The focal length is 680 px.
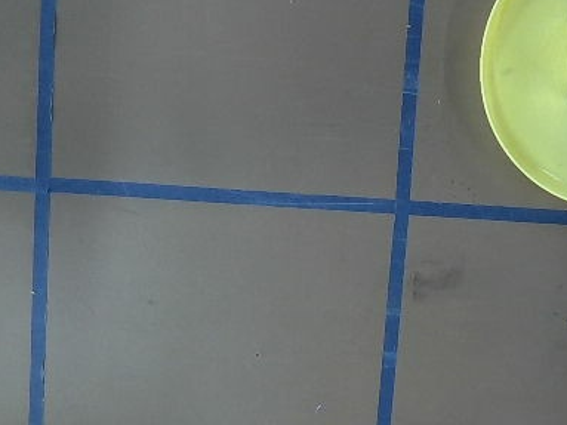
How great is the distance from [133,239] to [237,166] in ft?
0.286

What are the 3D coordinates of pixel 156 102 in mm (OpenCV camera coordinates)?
(-85, -73, 470)

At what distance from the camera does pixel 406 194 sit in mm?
465

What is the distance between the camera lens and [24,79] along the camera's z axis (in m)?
0.474

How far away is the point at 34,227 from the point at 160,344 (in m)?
0.117

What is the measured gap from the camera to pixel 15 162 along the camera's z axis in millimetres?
478

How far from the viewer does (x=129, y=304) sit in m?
0.481

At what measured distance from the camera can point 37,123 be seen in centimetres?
47.6

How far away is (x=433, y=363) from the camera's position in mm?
472

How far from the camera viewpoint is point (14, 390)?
0.490 m

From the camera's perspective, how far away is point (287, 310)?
0.475 m

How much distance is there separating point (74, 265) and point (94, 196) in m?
0.050

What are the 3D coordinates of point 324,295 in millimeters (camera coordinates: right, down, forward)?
(29, 58, 473)

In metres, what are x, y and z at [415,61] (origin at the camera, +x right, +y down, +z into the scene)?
(0.088, -0.101, 0.459)

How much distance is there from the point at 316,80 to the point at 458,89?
3.77 inches

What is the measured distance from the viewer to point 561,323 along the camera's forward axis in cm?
46.5

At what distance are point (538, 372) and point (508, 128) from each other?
0.567 ft

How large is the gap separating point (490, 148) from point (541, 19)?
0.090m
